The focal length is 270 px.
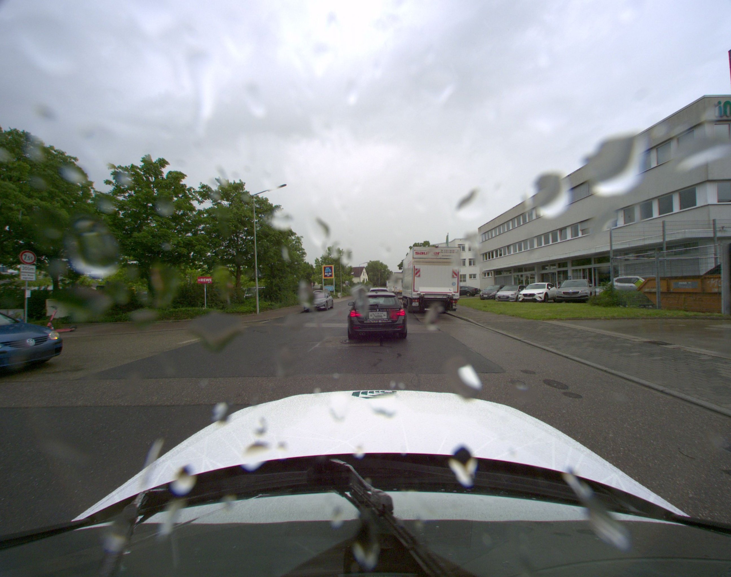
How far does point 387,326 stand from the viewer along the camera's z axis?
24.3 feet

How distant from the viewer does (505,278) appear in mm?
43258

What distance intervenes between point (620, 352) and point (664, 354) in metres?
0.67

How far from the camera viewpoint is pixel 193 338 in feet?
31.4

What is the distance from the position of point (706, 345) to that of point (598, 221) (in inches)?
966

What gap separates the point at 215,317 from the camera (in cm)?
1659

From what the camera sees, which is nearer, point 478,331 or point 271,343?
point 271,343

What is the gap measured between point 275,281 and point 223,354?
18660mm

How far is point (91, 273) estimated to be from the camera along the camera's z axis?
20336 mm

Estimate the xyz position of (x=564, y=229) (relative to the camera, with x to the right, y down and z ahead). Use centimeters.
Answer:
(2145, -624, 3031)

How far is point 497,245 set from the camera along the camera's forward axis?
45055mm

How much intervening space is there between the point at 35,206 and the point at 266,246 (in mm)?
11033

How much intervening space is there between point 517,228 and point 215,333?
132 feet

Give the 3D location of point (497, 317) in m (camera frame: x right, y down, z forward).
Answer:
(5.99, 1.43, 12.88)

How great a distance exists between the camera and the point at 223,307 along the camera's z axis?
58.7ft

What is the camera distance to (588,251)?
78.1 feet

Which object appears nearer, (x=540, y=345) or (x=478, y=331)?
(x=540, y=345)

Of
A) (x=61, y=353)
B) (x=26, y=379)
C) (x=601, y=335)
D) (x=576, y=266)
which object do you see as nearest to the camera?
(x=26, y=379)

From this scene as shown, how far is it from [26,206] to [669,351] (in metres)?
20.1

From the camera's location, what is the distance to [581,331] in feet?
27.5

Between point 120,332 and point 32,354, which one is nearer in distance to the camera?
point 32,354

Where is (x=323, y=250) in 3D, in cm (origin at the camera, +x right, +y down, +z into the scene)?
(-1083, -830, 6325)

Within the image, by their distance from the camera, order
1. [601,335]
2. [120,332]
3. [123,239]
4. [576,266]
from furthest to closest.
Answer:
[576,266] > [123,239] > [120,332] > [601,335]
